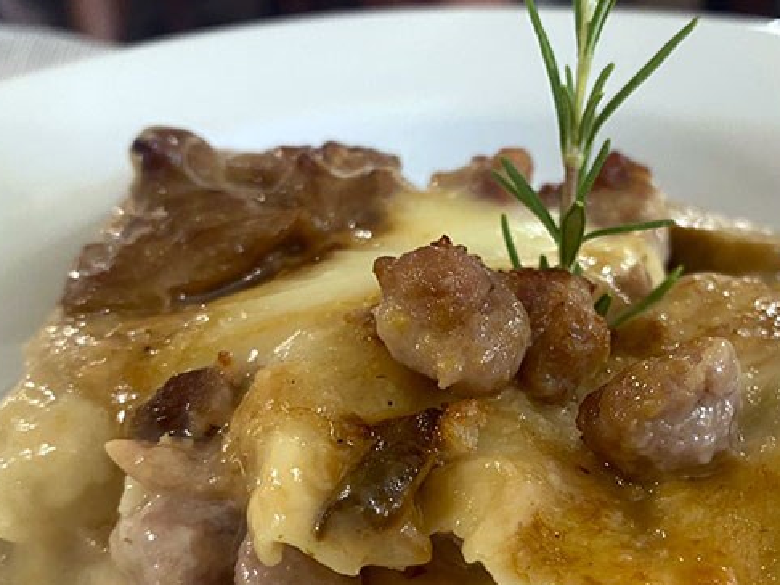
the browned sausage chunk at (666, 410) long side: 2cm
